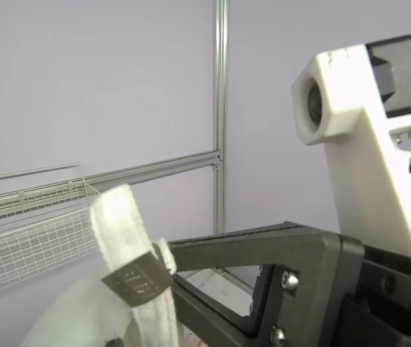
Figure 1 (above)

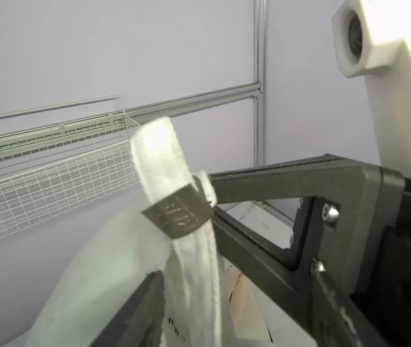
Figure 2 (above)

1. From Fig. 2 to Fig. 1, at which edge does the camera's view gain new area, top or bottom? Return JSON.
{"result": "top"}
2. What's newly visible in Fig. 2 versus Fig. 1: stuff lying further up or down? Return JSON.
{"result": "down"}
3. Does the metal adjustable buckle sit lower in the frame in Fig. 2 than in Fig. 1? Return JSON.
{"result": "no"}
